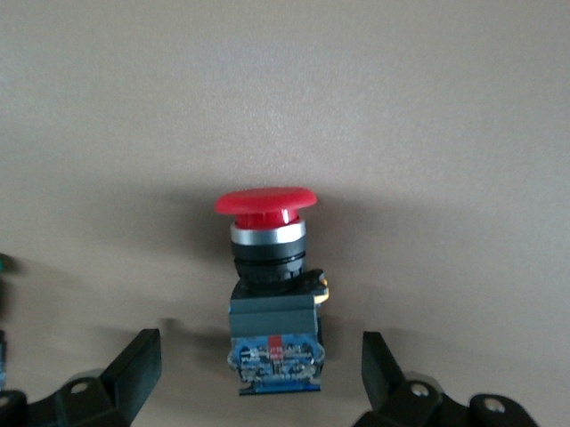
[INFO] measured distance pixel (253, 196) to the red button near (267, 214) (cm): 1.0
[INFO] pixel (404, 173) depth from viewpoint (cm): 14.7
[INFO] pixel (433, 258) depth (from camera) (cm): 15.2
